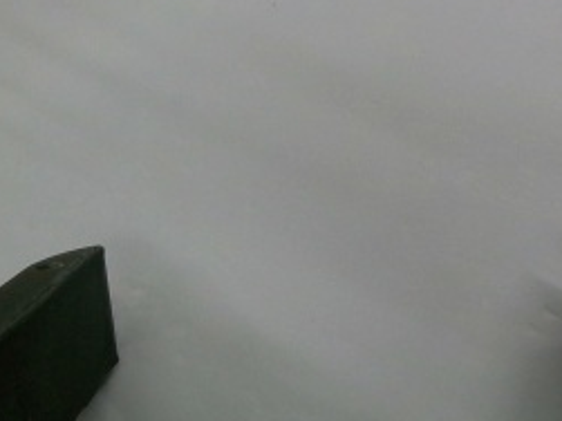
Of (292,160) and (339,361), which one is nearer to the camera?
(339,361)

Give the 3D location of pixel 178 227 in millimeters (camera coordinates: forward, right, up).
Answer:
(110, -23, -4)

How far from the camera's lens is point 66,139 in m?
0.12

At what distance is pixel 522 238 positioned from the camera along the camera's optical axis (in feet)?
0.34

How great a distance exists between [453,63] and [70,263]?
0.10 meters

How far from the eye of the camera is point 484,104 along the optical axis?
12.1 centimetres

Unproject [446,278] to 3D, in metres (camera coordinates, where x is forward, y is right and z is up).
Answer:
(0.100, 0.035, -0.014)

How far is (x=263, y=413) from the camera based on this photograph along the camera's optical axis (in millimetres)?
90

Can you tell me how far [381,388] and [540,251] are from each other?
0.05 meters

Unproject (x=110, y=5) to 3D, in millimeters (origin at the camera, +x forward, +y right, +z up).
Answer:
(145, -49, 59)

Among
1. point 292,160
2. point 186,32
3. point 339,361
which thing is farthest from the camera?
point 186,32

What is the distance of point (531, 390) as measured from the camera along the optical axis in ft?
0.29

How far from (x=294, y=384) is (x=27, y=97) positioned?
0.10 metres

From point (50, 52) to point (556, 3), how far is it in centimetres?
14.2

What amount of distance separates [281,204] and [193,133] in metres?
0.03

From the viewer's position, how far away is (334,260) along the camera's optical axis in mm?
104

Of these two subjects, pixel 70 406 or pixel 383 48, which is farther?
pixel 383 48

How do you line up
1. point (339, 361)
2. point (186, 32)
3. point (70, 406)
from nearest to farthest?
point (70, 406)
point (339, 361)
point (186, 32)

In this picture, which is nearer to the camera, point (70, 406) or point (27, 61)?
point (70, 406)

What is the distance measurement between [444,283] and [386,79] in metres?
0.06

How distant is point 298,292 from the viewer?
0.332 ft

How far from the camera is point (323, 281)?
0.10 m

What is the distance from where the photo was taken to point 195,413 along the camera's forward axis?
9.1 cm
